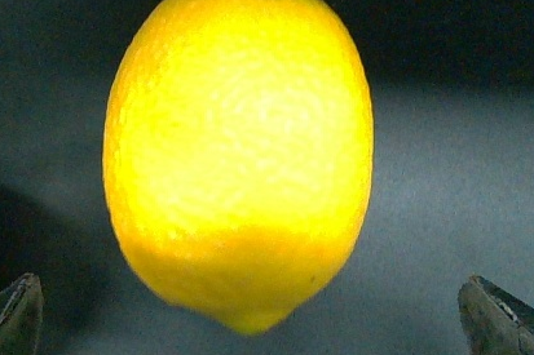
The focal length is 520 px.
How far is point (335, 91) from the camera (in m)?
0.10
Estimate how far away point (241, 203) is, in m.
0.10
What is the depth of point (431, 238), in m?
0.14
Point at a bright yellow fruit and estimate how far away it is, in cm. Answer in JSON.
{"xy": [239, 128], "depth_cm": 9.5}
